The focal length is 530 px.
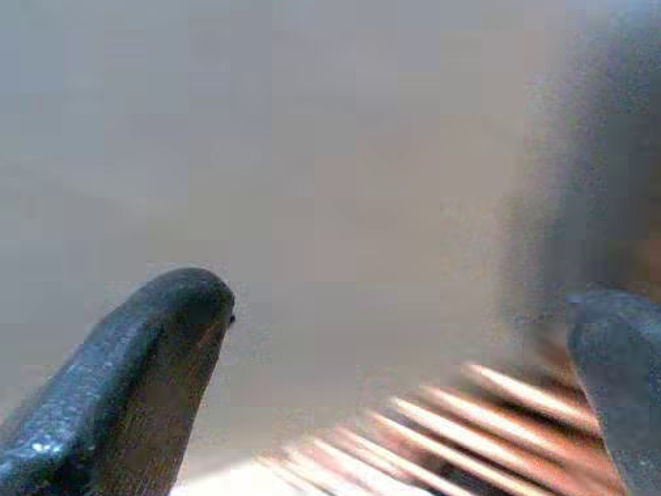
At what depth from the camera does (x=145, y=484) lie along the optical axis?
0.07 m

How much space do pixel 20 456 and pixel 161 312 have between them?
2.8 centimetres

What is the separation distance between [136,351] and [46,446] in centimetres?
1.7

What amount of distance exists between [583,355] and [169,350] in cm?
6.8

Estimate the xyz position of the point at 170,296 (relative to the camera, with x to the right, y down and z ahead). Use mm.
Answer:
(-26, 8, 86)

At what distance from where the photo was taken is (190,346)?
0.289ft

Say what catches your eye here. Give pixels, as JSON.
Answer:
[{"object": "wooden rack", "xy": [461, 444]}]

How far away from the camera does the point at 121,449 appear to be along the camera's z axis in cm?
6.3

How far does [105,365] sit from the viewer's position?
0.214 feet

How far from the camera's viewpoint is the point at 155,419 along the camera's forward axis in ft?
0.24

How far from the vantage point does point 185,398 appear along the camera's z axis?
86 mm

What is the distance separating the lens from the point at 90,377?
2.51 inches

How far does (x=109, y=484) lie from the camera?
6.1 cm

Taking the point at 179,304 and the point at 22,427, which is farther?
the point at 179,304

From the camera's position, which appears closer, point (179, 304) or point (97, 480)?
point (97, 480)

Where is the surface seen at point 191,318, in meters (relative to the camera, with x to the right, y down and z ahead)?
(-0.023, 0.012, 0.089)
